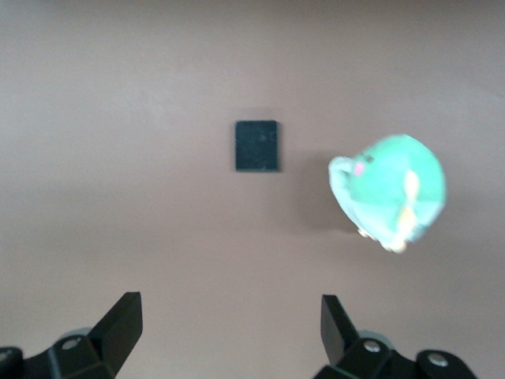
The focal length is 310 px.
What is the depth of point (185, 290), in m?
0.56
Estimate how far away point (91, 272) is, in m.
0.58
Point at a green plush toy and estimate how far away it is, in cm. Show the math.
Pixel: (388, 189)
Endpoints: (365, 149), (424, 232)
Span in the image = √((424 − 365)² + (232 − 149)²) = 102 px
True span ≈ 11.2 cm
Depth = focal length × true span ÷ span in the image = 310 × 11.2 ÷ 102 = 34.0 cm
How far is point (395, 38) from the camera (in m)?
0.46
